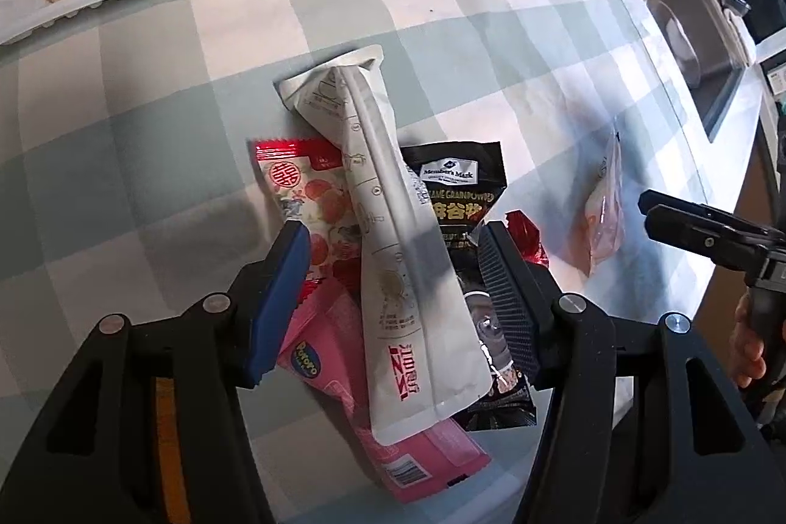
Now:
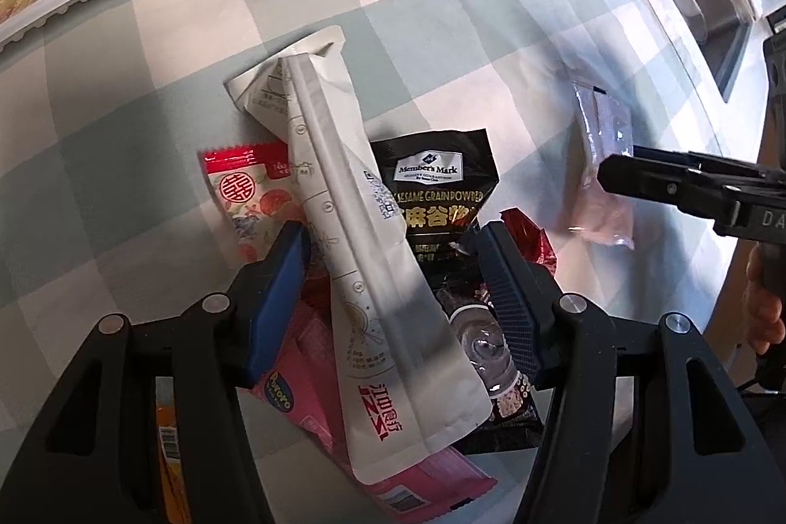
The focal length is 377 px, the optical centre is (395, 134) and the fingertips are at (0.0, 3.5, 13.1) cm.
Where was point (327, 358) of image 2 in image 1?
[354, 329]
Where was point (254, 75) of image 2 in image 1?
[304, 80]
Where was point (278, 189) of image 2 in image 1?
[320, 179]
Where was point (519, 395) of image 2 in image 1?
[515, 375]
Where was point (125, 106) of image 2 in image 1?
[180, 92]
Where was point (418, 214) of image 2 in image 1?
[439, 209]
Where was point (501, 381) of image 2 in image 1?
[500, 359]
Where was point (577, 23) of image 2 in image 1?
[577, 61]
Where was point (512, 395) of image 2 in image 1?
[509, 373]
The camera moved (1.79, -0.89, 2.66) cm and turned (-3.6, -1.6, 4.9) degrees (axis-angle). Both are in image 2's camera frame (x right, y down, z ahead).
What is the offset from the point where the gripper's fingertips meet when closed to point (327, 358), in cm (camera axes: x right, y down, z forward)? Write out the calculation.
Match in image 1: (354, 329)
Lens distortion: too large to triangulate
Depth ≈ 11.5 cm
Right of the camera ≈ -2.4 cm
Down from the camera ≈ 8.0 cm
From the fingertips = (right, down, depth) − fingertips = (-2.4, 8.0, 11.5) − (0.0, 3.5, 13.1) = (-2.4, 4.5, -1.6) cm
Between the fingers? no
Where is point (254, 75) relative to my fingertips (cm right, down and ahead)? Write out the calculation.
Match in image 1: (304, 80)
Lens distortion: too large to triangulate
Depth ≈ 14.8 cm
Right of the camera ≈ -5.9 cm
Down from the camera ≈ -2.4 cm
From the fingertips = (right, down, depth) − fingertips = (-5.9, -2.4, 14.8) − (0.0, 3.5, 13.1) = (-5.9, -5.9, 1.7) cm
Between the fingers? no
